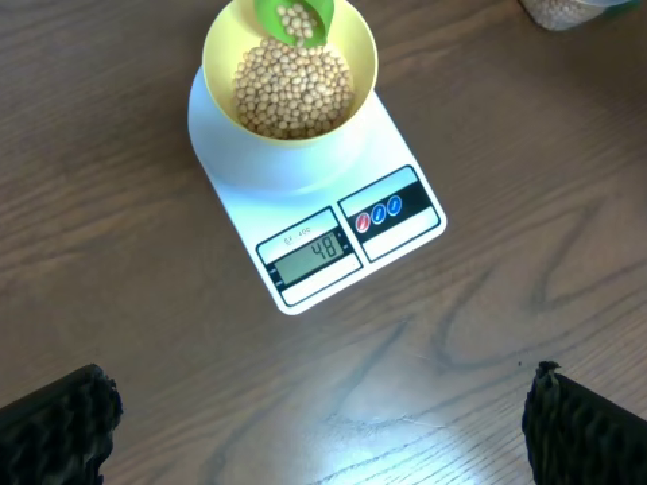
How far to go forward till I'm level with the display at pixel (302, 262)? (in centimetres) 22.8 centimetres
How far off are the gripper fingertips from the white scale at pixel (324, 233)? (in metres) 0.250 metres
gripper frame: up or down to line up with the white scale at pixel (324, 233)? down
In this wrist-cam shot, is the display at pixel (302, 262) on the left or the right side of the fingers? left
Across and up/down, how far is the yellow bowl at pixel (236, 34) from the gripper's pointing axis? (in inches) left 2.6 inches; up 2.7 inches
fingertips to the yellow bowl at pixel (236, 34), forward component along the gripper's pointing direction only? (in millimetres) 283 millimetres
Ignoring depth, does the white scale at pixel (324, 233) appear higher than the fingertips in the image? yes
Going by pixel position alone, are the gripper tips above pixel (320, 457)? yes
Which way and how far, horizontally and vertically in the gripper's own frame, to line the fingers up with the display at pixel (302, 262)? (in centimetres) left 1.8 centimetres; down 9.1 centimetres
